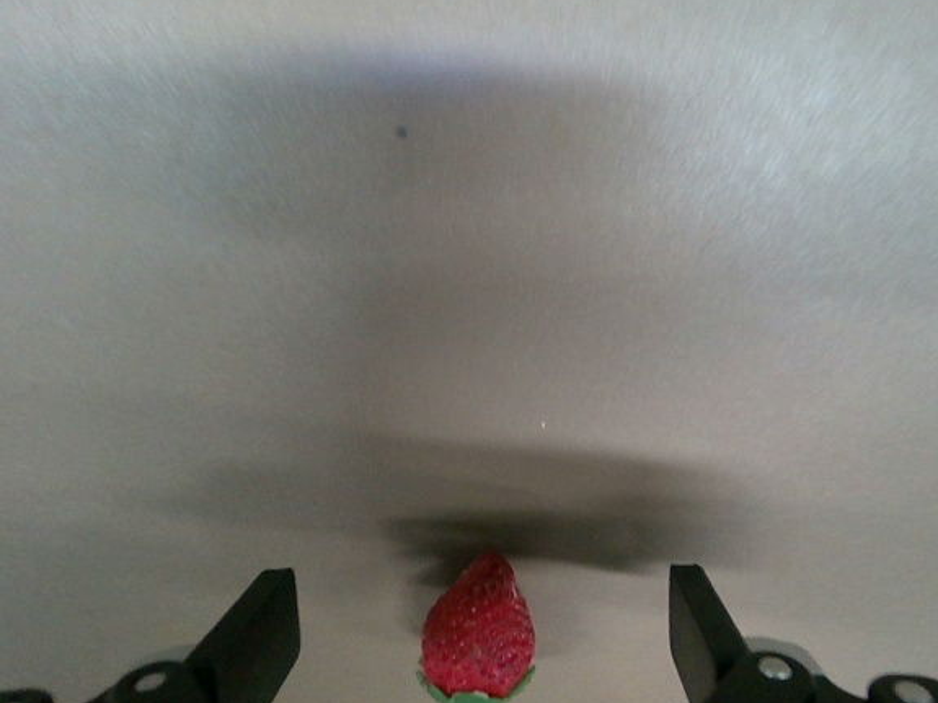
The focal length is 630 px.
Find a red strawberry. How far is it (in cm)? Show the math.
Pixel: (480, 640)
Endpoints: (424, 625), (532, 625)
Size in the image = 532 - 424 = 108 px
Actual size ≈ 2.8 cm
Depth = focal length * actual size / size in the image = 630 * 2.8 / 108 = 16.3 cm
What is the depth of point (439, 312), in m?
0.151
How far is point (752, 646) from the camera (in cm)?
17.8
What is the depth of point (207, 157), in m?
0.142
